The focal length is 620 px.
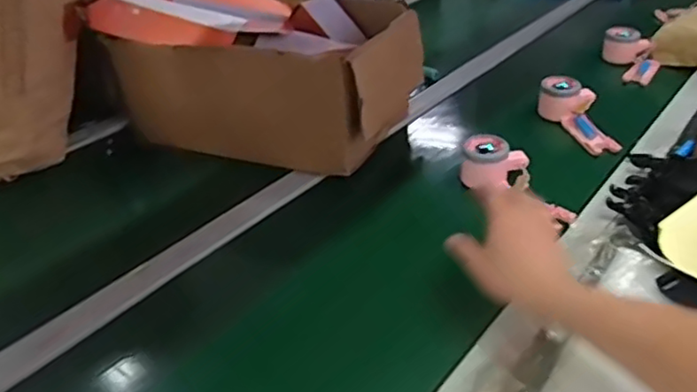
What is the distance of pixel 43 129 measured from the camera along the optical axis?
83.5 centimetres

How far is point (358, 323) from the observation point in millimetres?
773

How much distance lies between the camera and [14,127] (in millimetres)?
808

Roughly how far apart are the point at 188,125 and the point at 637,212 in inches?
22.85

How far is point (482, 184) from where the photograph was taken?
765mm

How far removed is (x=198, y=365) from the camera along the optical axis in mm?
713

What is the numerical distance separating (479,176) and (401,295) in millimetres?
177

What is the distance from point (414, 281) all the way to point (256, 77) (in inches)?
12.65

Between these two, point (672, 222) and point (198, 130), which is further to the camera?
point (198, 130)

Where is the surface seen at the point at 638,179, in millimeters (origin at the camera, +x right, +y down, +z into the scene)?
(355, -20, 734)

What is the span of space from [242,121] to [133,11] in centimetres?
20.3

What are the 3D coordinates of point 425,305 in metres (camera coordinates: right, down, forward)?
(0.097, 0.137, 0.777)

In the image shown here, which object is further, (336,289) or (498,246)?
(336,289)

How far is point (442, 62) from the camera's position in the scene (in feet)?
5.389

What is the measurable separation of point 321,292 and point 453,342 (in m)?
0.173

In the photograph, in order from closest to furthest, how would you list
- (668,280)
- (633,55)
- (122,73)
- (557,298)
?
(557,298)
(668,280)
(122,73)
(633,55)

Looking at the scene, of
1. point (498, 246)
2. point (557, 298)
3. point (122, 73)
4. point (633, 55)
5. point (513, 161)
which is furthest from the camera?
point (633, 55)

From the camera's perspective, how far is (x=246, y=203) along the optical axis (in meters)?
0.784

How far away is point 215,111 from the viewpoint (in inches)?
32.57

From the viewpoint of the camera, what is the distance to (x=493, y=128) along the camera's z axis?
38.63 inches

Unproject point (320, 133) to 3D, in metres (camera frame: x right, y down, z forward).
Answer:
(-0.034, -0.078, 0.773)

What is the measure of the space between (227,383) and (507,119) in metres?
0.572

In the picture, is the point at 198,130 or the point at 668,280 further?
the point at 198,130
